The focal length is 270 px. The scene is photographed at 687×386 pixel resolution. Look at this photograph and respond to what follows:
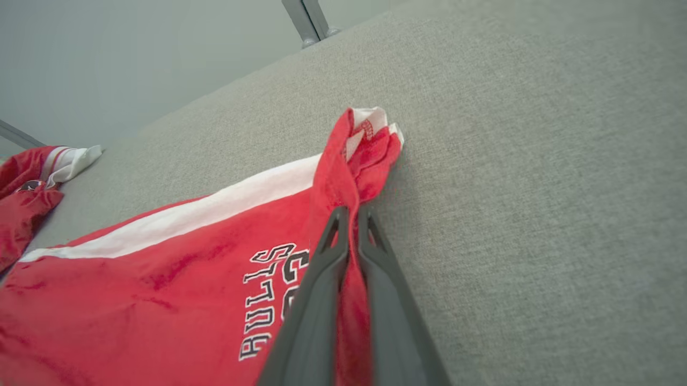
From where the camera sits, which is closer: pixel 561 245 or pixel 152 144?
pixel 561 245

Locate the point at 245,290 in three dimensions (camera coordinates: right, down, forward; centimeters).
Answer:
(-5.4, 5.5, 14.6)

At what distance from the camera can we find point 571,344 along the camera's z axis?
0.341 feet

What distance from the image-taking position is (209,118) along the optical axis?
0.32m

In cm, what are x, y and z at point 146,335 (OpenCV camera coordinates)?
(-11.4, 8.3, 14.9)

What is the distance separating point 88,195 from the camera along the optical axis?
0.34m

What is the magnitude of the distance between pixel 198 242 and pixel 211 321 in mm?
55

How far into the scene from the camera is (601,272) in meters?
0.11

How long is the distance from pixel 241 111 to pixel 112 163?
0.24 metres

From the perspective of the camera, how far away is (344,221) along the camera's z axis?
0.09 meters

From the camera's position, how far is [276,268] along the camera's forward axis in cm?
14.4

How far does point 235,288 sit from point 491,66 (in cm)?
22.9

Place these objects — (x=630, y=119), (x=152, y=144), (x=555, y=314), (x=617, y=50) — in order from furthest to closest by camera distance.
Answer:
1. (x=152, y=144)
2. (x=617, y=50)
3. (x=630, y=119)
4. (x=555, y=314)

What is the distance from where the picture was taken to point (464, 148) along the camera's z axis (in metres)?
0.16

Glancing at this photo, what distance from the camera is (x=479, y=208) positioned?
5.60 inches

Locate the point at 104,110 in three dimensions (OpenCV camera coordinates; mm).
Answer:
(-721, -249, 773)

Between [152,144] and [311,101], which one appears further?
[152,144]

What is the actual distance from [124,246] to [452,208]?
0.24 metres

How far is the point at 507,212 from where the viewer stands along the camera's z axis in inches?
5.37

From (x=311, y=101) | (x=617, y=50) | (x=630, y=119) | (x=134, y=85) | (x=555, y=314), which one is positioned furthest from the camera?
(x=134, y=85)

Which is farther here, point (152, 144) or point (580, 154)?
point (152, 144)

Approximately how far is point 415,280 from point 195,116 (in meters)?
0.34

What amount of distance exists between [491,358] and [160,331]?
6.80 inches
